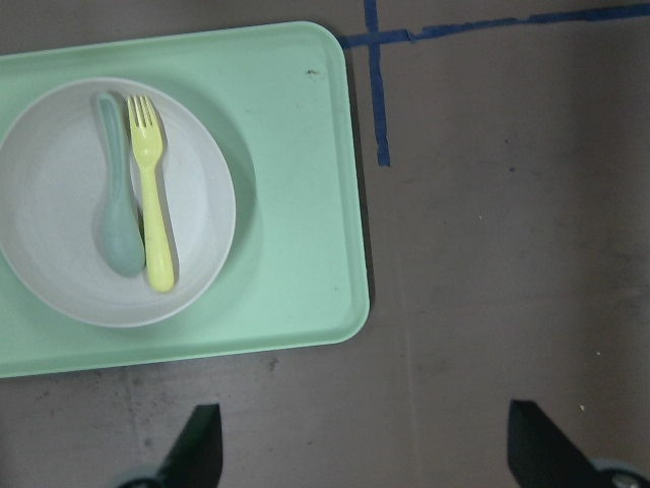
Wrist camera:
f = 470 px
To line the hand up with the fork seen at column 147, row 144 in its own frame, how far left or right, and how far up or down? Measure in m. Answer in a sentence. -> The sideways and vertical offset from the gripper's axis to the fork seen at column 147, row 144 is 0.160 m left and 0.113 m up.
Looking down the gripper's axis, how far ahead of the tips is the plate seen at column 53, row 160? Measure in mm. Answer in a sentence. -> In the gripper's forward direction, the gap from the tips to the plate seen at column 53, row 160 measures 248 mm.
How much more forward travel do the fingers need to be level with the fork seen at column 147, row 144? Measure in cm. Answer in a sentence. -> In the gripper's forward direction, the gap from the tips to the fork seen at column 147, row 144 measures 24.1 cm.
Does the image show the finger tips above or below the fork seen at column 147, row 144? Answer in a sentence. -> The finger tips appear below the fork seen at column 147, row 144 in the image.
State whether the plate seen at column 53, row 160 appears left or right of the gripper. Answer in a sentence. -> To reach the plate seen at column 53, row 160, the hand has to go left.
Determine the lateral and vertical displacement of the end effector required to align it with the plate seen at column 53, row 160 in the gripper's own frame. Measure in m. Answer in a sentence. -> The sideways and vertical offset from the gripper's axis to the plate seen at column 53, row 160 is 0.243 m left and 0.101 m up.
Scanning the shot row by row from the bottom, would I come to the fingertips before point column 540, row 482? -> No.
